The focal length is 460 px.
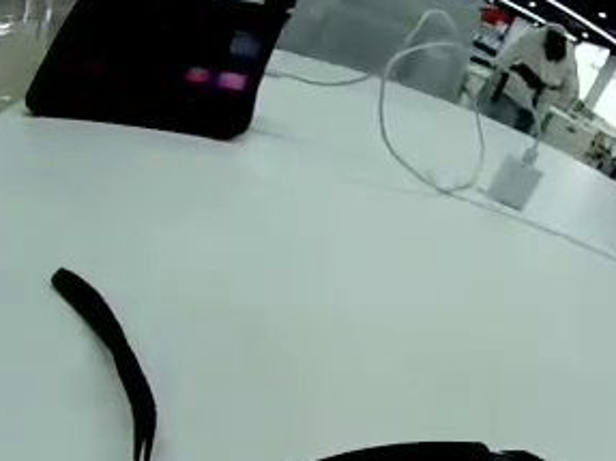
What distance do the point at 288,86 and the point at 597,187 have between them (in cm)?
70.0

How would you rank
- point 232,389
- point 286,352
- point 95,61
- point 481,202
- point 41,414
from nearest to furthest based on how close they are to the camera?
point 41,414, point 232,389, point 286,352, point 95,61, point 481,202

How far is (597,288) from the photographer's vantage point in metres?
0.380

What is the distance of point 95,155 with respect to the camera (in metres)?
0.346

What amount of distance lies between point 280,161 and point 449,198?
0.175 metres

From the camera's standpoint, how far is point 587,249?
18.38 inches

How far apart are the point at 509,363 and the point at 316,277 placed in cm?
12.7

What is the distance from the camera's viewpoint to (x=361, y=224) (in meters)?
0.342

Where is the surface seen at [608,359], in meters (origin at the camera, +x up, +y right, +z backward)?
(-0.088, 0.222, -0.273)

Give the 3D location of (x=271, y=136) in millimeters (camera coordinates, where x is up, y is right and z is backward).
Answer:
(98, -40, -465)

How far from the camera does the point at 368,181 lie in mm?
422

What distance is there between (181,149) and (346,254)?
0.186m

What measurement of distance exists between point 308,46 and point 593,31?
244.66 inches

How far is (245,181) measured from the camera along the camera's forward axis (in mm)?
358

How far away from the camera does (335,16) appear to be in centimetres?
108.5

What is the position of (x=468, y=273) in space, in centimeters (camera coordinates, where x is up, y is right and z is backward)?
(-3.0, 11.9, -32.1)

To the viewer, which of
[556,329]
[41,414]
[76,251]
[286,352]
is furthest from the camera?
[556,329]

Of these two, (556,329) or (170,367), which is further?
(556,329)

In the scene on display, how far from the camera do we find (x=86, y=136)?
1.235ft

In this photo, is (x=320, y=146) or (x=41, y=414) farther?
(x=320, y=146)

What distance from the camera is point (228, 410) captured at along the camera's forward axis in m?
0.174

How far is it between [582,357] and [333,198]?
22.8cm

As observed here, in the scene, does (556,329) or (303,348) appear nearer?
(303,348)
